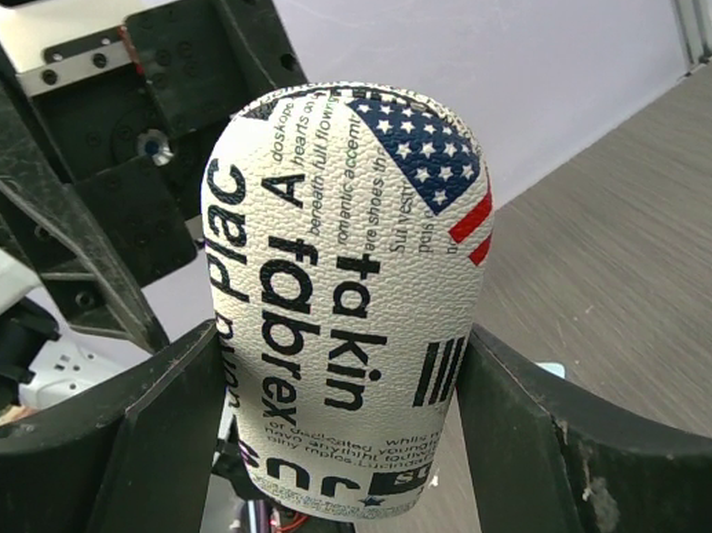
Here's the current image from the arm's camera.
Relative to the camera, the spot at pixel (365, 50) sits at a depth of 688 mm.
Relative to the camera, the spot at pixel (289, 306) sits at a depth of 117 mm.
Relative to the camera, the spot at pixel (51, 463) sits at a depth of 60 mm.
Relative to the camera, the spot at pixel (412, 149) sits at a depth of 99 mm.
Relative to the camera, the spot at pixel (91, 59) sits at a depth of 213 mm.
